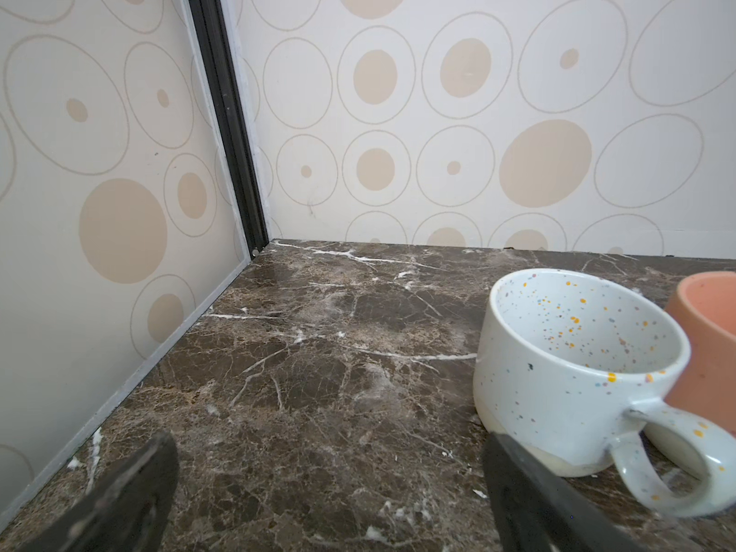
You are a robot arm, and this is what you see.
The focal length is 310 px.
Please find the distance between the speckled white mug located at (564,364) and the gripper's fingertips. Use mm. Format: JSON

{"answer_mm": 127}

